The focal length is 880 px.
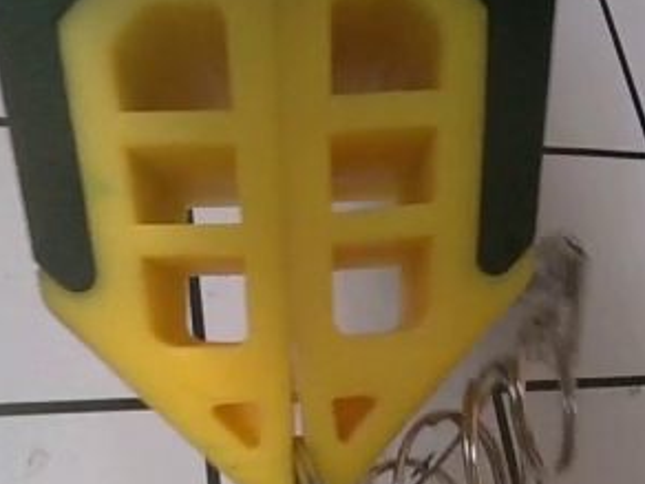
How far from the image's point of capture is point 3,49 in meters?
0.082

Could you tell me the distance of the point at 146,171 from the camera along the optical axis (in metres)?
0.089

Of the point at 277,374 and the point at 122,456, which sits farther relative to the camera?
the point at 122,456

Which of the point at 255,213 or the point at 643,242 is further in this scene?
the point at 643,242

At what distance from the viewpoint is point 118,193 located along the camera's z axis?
0.281 ft

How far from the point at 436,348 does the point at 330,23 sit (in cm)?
3.4

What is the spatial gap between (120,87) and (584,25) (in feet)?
1.159

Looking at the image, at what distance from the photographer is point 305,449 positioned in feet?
0.309

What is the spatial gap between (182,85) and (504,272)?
0.039 meters

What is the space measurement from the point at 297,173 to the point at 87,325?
0.026 metres

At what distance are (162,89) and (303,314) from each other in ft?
0.090

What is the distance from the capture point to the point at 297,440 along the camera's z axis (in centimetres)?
9.5

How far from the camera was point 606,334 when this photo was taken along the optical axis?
320 millimetres

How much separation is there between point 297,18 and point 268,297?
0.027 meters

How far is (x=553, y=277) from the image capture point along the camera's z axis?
1.070 feet

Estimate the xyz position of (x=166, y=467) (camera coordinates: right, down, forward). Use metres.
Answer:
(-0.046, 0.066, 0.250)

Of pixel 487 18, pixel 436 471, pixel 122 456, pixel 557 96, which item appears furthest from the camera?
pixel 557 96

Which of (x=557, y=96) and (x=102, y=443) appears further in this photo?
(x=557, y=96)

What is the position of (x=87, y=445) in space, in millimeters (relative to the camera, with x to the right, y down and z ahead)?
(-68, 59, 247)

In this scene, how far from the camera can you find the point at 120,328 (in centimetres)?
8.9

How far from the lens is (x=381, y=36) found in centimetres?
9.1

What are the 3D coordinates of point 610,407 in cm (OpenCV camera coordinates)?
(10.3, 5.9, 30.5)

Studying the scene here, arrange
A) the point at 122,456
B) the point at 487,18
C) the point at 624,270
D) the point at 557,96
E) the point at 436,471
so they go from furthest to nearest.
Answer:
the point at 557,96 → the point at 624,270 → the point at 436,471 → the point at 122,456 → the point at 487,18
